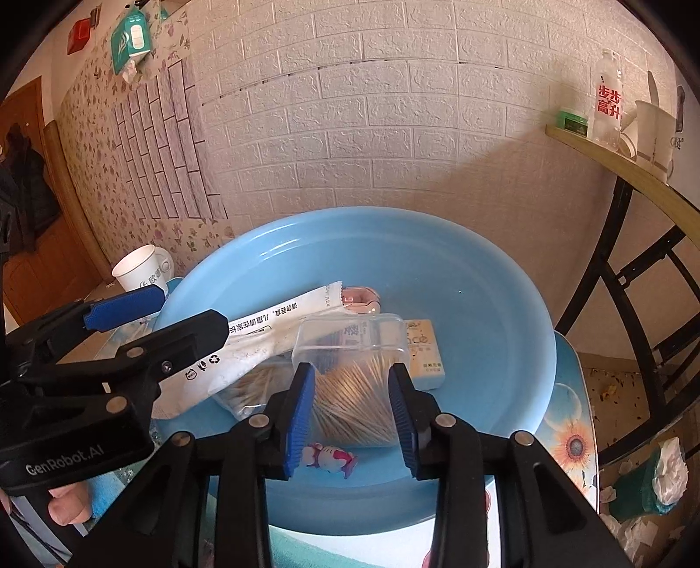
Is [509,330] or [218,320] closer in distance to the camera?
[218,320]

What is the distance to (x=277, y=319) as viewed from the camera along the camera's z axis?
0.18 meters

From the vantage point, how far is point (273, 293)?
247 mm

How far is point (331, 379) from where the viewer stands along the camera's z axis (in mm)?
122

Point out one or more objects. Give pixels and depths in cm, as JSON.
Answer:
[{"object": "blue basin", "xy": [516, 314], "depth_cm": 14.5}, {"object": "white packet", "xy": [271, 332], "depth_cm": 16.4}, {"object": "small carton", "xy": [425, 348], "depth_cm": 20.5}]

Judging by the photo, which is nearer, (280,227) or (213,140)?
(280,227)

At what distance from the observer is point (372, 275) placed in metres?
0.26

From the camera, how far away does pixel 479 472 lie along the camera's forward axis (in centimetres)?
5.2

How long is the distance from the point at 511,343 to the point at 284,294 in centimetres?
20.0

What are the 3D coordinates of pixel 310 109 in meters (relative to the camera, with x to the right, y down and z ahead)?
(-0.092, -0.434, 0.494)

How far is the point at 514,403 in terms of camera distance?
99 millimetres

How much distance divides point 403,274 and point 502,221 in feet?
1.46

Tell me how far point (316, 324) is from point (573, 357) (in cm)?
25.8

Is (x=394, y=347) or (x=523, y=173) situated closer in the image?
(x=394, y=347)

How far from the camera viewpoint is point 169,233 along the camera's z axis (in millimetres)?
952

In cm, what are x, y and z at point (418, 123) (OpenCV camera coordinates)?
(14.0, -36.5, 45.4)

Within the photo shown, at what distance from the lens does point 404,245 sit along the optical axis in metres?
0.24
